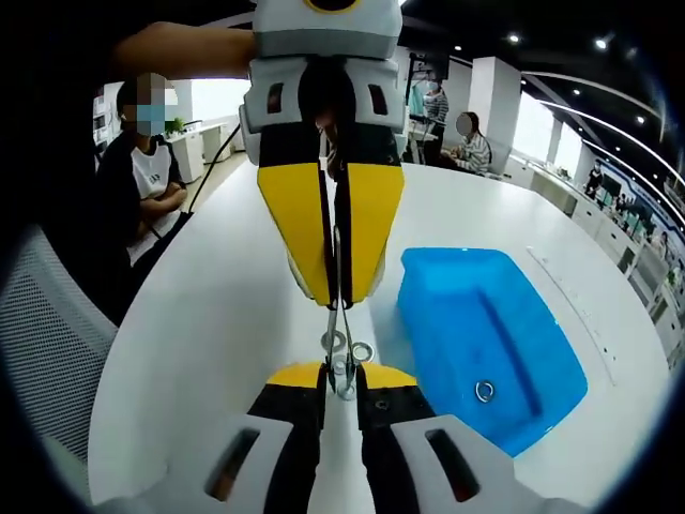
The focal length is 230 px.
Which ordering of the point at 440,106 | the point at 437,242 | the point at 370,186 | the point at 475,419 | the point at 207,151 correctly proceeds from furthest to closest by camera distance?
1. the point at 207,151
2. the point at 440,106
3. the point at 437,242
4. the point at 475,419
5. the point at 370,186

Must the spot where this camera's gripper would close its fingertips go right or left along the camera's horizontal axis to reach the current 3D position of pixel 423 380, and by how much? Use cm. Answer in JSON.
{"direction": "right", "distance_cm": 5.3}

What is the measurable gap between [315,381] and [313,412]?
0.069 ft

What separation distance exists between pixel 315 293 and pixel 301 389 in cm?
4.1

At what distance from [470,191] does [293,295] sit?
1.737 feet

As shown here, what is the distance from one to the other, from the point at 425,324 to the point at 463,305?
8.5 cm

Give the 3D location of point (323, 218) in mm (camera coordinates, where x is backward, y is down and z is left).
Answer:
(-70, -14, 6)

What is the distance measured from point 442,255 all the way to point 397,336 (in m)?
0.079

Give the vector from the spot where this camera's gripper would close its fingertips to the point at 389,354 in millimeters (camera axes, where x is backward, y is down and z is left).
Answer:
(-36, 10, -31)

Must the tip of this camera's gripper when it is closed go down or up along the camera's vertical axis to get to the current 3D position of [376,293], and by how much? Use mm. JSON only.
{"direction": "up", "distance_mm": 32}

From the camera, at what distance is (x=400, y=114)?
8.3 cm

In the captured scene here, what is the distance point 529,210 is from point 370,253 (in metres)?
0.688

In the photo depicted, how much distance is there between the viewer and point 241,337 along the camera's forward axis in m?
0.162

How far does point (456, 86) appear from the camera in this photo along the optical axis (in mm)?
2828

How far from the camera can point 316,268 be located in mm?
68

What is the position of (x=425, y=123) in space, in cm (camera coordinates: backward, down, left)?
(-152.7, -113.8, -67.7)

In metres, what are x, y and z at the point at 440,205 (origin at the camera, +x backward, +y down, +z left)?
(-0.396, -0.109, -0.186)

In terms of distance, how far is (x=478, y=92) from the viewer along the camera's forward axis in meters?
2.622

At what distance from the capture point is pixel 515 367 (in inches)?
5.52

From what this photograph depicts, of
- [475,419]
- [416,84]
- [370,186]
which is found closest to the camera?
[370,186]

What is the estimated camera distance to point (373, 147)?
76 millimetres

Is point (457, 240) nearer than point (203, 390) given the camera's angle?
No

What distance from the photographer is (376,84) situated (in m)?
0.086

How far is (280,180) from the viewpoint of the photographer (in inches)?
2.69

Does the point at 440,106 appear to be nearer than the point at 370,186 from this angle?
No

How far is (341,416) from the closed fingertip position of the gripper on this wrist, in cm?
3.8

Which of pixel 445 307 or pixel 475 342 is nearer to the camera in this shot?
pixel 475 342
